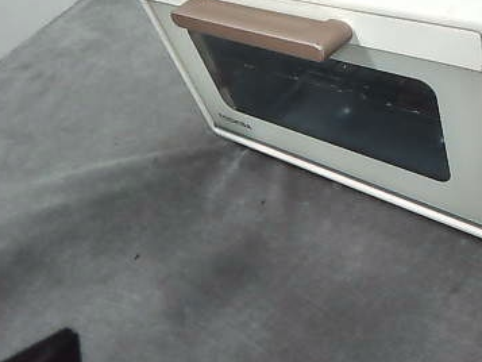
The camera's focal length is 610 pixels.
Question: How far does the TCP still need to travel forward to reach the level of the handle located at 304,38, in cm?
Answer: approx. 25.0 cm

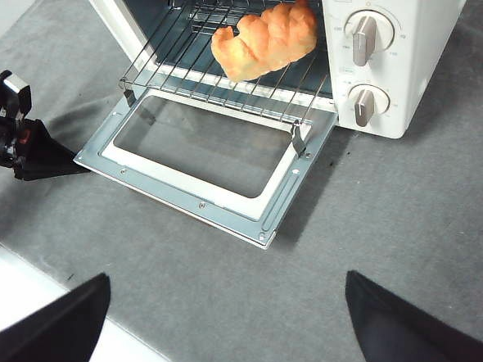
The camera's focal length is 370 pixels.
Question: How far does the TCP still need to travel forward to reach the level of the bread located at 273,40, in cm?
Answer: approx. 27.6 cm

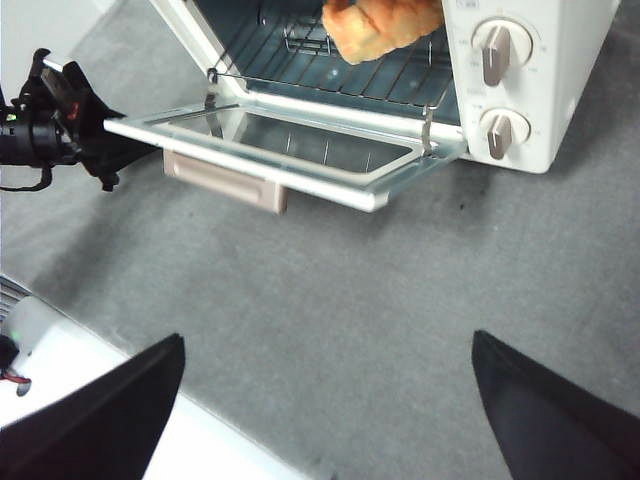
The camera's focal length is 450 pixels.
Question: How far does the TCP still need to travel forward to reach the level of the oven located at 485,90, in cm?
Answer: approx. 22.4 cm

